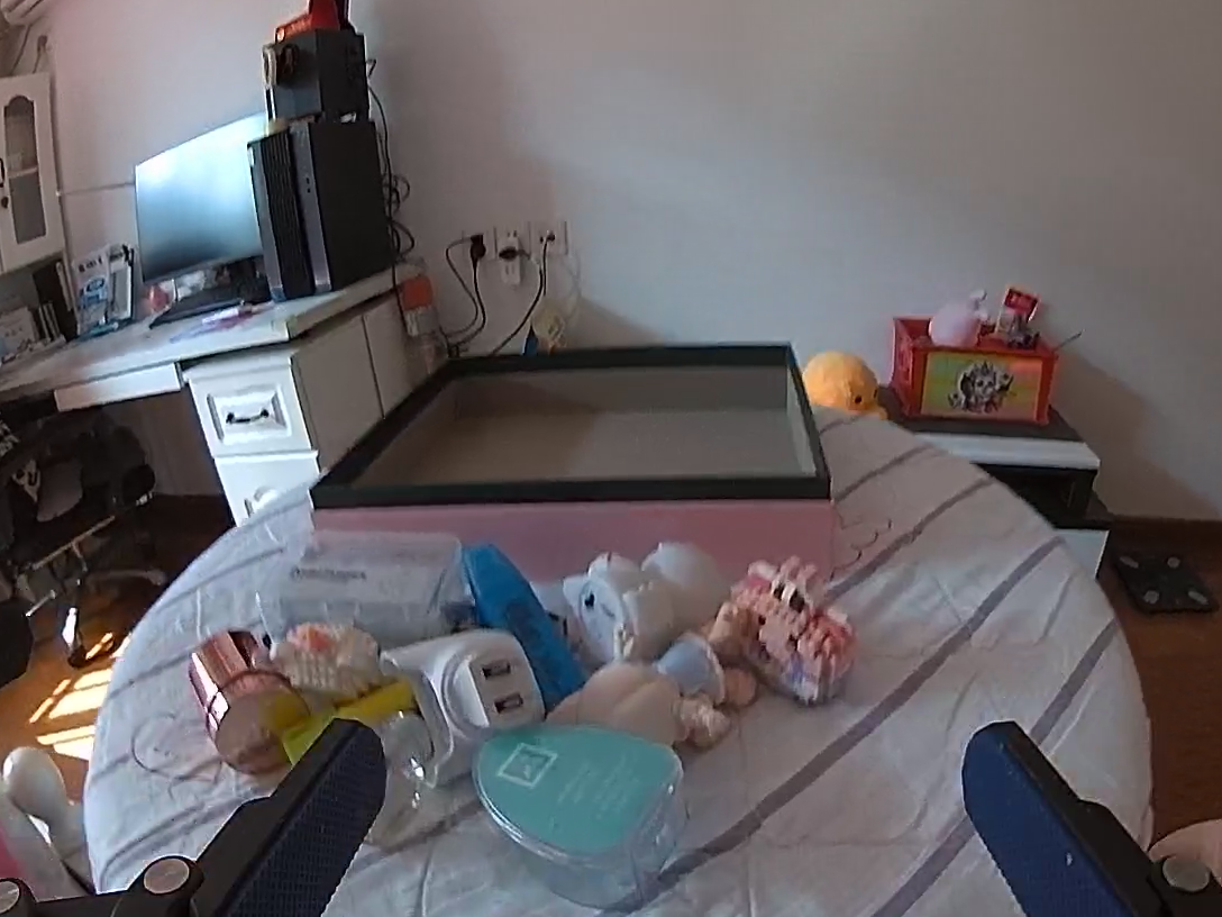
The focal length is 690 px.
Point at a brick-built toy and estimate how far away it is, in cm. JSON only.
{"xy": [794, 628], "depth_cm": 25.6}
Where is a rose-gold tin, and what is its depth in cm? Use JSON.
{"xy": [237, 696], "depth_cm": 23.2}
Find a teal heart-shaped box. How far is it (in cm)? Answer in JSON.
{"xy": [581, 792], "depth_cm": 20.3}
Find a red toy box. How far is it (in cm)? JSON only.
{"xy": [973, 370], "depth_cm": 127.1}
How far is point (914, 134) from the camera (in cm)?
123.4
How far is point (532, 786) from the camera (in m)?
0.21
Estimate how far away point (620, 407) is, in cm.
55.2
